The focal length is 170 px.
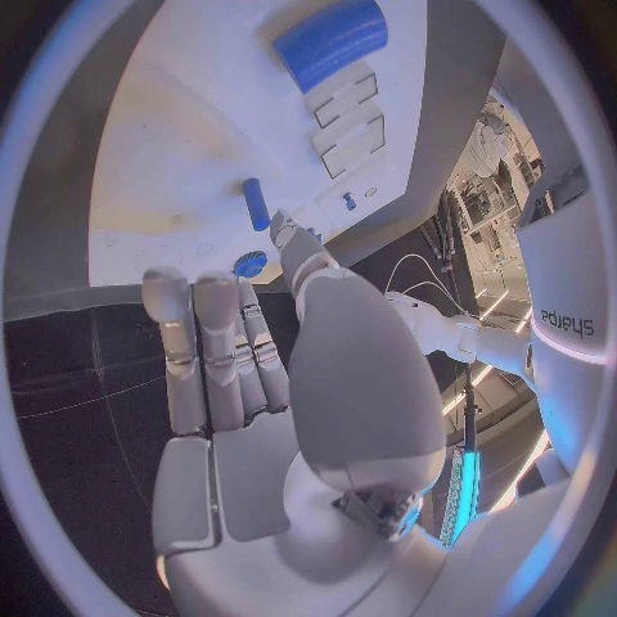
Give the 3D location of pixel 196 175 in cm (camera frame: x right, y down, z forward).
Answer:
(-8.9, -8.8, 11.2)

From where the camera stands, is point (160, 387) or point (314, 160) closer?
point (314, 160)

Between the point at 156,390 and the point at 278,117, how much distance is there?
73.7 cm

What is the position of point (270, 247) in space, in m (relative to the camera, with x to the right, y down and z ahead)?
(-0.056, -0.085, 0.296)

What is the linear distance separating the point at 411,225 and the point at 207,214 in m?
0.68

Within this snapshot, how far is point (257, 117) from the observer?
0.10 metres

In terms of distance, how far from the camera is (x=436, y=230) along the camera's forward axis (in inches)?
25.57

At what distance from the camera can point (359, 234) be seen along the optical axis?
0.43 meters

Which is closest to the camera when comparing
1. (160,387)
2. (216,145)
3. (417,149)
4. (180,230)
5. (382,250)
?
(216,145)

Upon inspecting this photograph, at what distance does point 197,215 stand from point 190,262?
0.294 feet

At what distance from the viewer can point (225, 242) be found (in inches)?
8.59

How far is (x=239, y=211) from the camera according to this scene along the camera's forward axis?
179 millimetres

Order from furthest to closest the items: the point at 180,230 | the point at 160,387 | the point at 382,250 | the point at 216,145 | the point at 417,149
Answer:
the point at 382,250, the point at 160,387, the point at 417,149, the point at 180,230, the point at 216,145

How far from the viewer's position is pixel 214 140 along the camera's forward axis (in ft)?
0.32

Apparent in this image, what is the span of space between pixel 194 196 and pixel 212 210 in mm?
29

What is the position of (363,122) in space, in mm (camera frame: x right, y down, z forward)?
(53, -130, 113)

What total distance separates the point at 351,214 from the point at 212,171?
0.25m

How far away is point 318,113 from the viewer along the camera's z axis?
0.330 ft

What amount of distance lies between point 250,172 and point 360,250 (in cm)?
50.9

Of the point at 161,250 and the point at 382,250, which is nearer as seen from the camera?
the point at 161,250

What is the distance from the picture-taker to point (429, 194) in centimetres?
35.2

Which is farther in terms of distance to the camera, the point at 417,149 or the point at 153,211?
the point at 417,149

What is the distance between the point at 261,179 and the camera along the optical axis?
0.501 ft
